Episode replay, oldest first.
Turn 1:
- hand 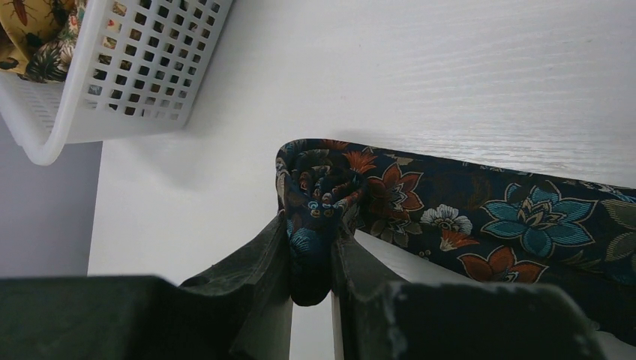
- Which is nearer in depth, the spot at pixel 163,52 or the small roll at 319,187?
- The small roll at 319,187
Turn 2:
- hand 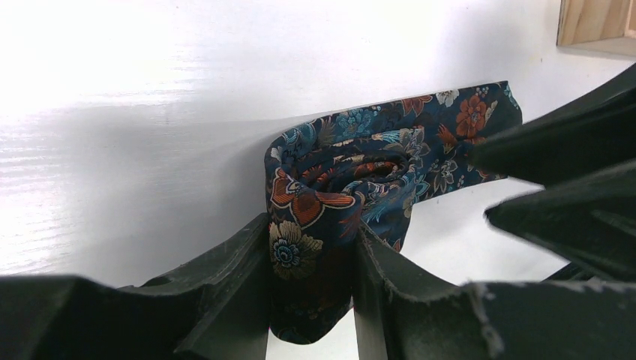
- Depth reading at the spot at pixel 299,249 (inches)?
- 4.5 inches
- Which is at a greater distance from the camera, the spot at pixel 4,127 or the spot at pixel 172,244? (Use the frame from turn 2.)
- The spot at pixel 172,244
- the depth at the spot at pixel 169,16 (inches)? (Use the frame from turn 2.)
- 5.1 inches
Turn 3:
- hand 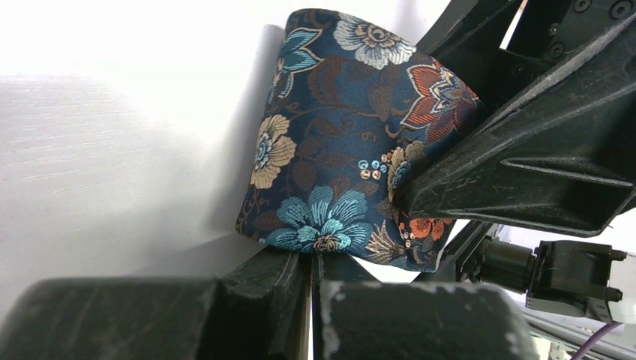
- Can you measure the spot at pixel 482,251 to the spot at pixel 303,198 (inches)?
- 16.3 inches
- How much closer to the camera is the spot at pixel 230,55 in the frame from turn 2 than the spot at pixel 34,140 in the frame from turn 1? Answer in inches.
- 2.9 inches
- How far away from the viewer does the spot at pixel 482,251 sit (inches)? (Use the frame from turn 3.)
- 17.2 inches
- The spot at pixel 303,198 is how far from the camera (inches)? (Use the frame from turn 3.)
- 3.9 inches
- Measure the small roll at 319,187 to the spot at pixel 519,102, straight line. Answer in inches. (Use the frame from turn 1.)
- 4.1 inches
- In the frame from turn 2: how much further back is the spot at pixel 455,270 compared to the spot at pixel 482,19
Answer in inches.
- 1.4 inches
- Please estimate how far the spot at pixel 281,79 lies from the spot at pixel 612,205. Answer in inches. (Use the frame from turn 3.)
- 5.0 inches
